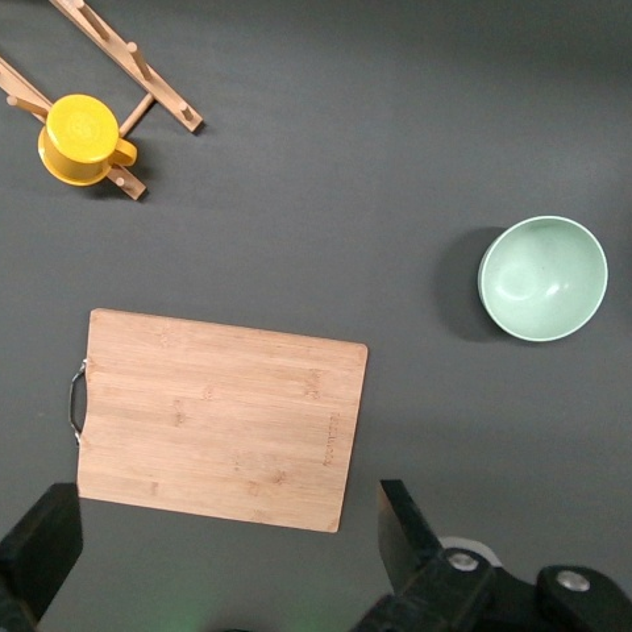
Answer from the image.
- With the gripper opened to 430 mm, will the cutting board near column 213, row 420 fit between the fingers?
- yes
- Quick one: depth of the cutting board near column 213, row 420? Tell me briefly.
- 618 mm or so.
